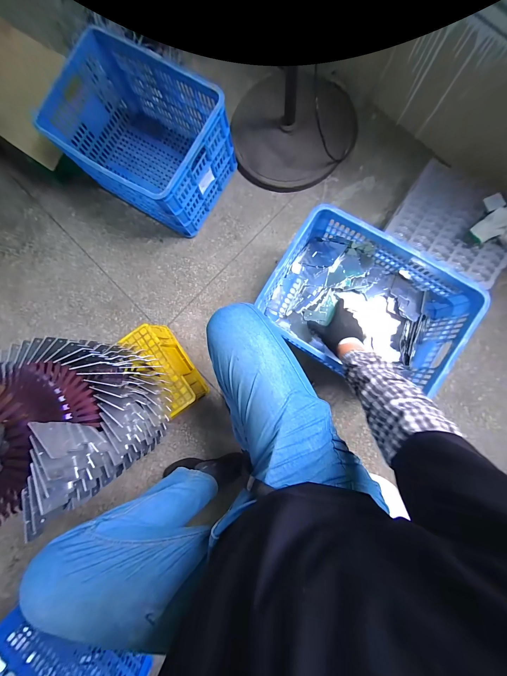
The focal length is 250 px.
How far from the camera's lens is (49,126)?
665 millimetres

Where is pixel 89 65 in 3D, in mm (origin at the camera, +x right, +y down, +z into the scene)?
(-434, -720, 670)

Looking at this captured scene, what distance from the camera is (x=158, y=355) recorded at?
0.750 metres

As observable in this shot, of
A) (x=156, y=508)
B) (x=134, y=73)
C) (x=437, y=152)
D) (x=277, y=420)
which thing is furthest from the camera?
(x=437, y=152)

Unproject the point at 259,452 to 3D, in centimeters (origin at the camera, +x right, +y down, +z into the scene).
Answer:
(1.1, 21.6, 48.0)

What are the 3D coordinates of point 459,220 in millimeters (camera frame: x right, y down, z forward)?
(584, -332, 719)

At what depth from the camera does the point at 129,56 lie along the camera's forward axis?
2.148 feet

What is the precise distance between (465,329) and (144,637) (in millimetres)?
843

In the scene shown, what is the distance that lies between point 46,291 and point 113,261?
268 millimetres

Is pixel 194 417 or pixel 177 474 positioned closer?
pixel 177 474

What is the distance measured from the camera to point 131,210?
882mm

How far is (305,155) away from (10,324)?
112.1 cm

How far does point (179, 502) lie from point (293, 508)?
40.3cm

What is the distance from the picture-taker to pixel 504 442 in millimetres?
771

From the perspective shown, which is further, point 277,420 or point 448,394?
point 448,394

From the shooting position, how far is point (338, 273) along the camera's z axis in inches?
27.91

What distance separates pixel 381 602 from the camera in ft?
0.591

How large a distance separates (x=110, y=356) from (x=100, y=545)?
350mm

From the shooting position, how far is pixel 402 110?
757mm

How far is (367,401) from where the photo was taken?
0.438m

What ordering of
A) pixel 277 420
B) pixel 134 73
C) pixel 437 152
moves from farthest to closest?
pixel 437 152 → pixel 134 73 → pixel 277 420

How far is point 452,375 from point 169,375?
879mm

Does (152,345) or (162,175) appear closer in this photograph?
(152,345)
